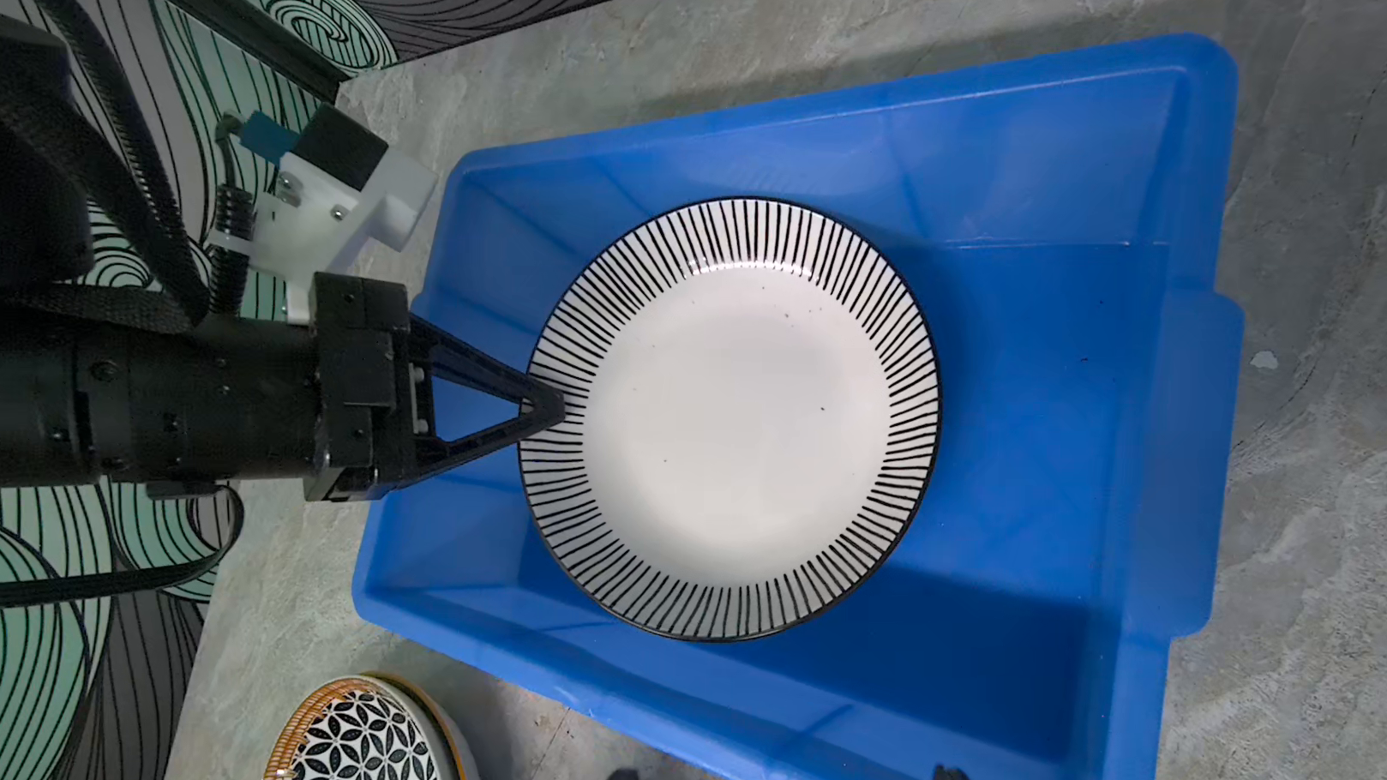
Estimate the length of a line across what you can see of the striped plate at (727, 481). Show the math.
Physical size ≈ 20.2 cm
Edges: (704, 640), (759, 200)
Apparent size = √((759 - 704)² + (640 - 200)²) = 443 px
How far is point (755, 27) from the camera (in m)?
0.376
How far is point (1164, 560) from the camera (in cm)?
15.7
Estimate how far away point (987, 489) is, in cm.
26.5
